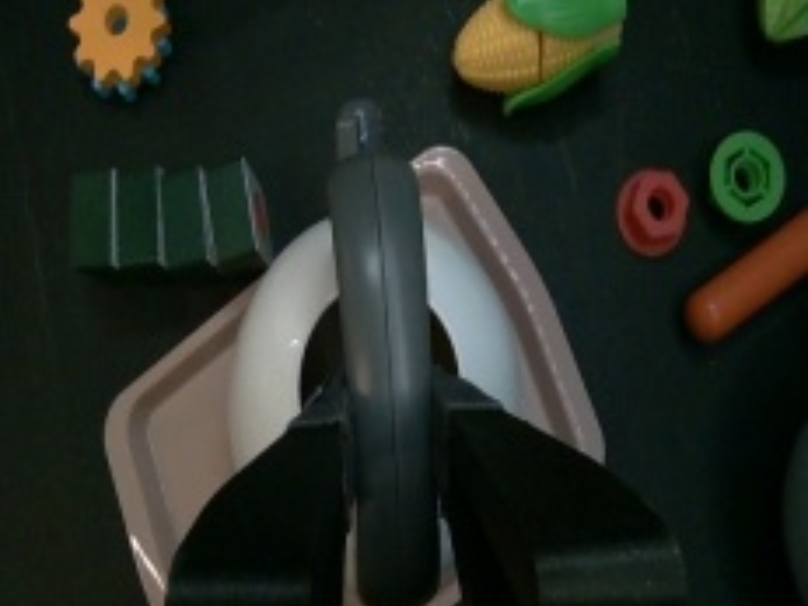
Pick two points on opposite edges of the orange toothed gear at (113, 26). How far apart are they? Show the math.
Physical size ≈ 5.8 cm
Edges: (71, 26), (169, 26)
Size in pixels = 169 - 71 = 98 px
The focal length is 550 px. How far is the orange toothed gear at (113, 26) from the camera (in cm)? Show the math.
Distance from the camera = focal length × physical size / size in pixels = 550 × 5.8 / 98 = 32.6 cm
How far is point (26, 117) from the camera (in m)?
0.322
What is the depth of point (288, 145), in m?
0.307
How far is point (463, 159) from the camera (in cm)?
28.9
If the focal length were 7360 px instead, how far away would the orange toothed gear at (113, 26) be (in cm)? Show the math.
Distance from the camera = focal length × physical size / size in pixels = 7360 × 5.8 / 98 = 435.6 cm
